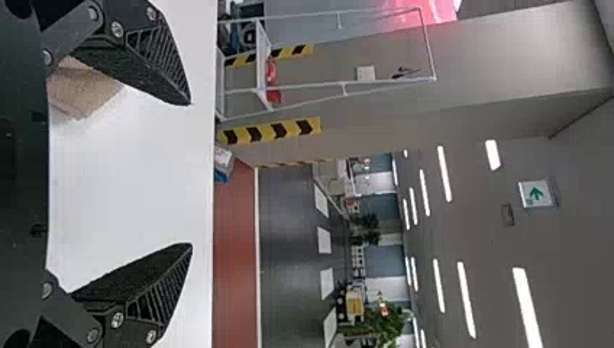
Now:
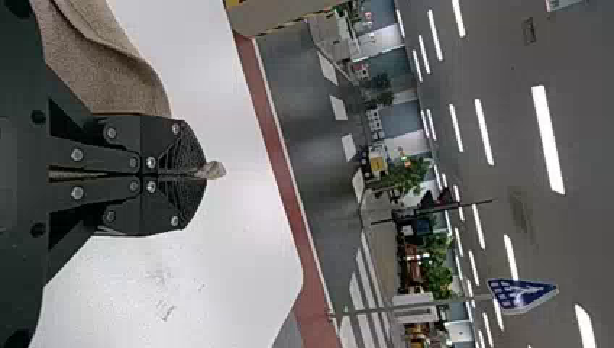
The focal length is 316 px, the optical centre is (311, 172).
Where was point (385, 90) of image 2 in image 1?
[373, 230]
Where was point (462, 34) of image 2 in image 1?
[449, 198]
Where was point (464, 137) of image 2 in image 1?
[445, 296]
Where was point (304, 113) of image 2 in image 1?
[288, 243]
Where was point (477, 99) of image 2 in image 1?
[460, 262]
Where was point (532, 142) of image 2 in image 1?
[514, 324]
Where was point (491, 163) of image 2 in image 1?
[473, 335]
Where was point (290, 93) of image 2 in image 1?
[278, 221]
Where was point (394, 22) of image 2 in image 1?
[389, 170]
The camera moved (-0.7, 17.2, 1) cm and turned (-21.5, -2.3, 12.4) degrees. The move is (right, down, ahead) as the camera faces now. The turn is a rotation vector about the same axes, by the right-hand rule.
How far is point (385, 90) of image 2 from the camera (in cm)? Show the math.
Same point in image 1: (373, 230)
Lens distortion: small
With the camera's turn undone = (373, 230) rotated by (21.5, 2.3, -12.4) degrees = (385, 94)
Disparity in y = 94 - 90 = 4 px, too small to triangulate
Depth by eye ≈ 1260.7 cm
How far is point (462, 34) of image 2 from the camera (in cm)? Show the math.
Same point in image 1: (449, 198)
Lens distortion: small
With the camera's turn undone = (449, 198) rotated by (21.5, 2.3, -12.4) degrees = (462, 42)
Disparity in y = 42 - 34 = 8 px, too small to triangulate
Depth by eye ≈ 569.0 cm
